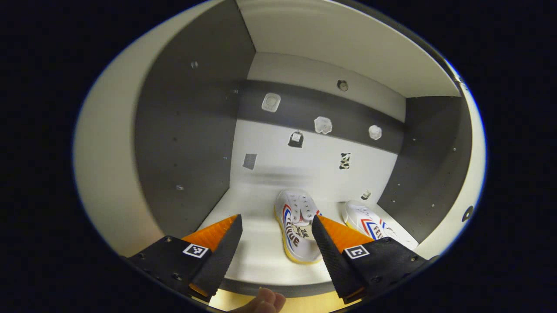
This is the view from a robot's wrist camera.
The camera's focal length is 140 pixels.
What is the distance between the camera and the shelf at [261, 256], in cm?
That's 16.2 cm.

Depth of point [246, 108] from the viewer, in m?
That's 0.305 m.

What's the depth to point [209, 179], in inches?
9.1 in, roughly.

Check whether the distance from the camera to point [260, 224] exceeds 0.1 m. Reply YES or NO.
YES

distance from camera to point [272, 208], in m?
The camera is 0.313 m from point [272, 208].

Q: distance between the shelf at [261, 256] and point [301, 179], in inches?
approx 9.4 in

